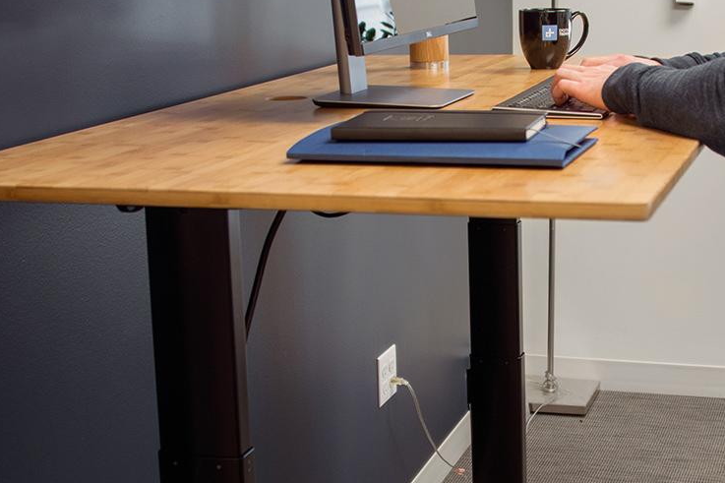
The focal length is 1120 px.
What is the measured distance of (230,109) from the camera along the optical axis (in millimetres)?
1601

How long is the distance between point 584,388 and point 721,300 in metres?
0.51

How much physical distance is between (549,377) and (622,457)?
0.51 metres

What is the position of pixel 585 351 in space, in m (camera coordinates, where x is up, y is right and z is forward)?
(-0.36, 0.73, 3.68)

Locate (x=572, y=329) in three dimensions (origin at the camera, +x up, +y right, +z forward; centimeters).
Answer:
(-29, 69, 368)

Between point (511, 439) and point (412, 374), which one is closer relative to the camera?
point (511, 439)

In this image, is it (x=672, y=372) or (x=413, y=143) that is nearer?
(x=413, y=143)

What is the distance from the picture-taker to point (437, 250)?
9.62ft

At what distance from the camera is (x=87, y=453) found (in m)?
1.55

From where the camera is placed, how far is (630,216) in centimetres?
88

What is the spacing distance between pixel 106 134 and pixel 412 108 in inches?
16.2

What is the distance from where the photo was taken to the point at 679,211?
3.49 metres

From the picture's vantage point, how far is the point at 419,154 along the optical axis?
1095mm

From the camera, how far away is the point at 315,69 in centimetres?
220

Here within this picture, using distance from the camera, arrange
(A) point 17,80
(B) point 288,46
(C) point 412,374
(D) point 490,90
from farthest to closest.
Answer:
(C) point 412,374 → (B) point 288,46 → (D) point 490,90 → (A) point 17,80

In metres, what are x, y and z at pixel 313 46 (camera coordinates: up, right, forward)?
(0.39, -0.10, 2.21)

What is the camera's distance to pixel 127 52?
1.59 metres

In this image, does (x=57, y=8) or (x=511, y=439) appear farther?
(x=511, y=439)

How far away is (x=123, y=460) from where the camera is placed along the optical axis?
1637mm

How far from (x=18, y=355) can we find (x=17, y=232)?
0.15m

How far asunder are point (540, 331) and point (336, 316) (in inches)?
62.1

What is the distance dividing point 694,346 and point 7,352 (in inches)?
104

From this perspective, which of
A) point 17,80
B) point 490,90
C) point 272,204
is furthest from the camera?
point 490,90
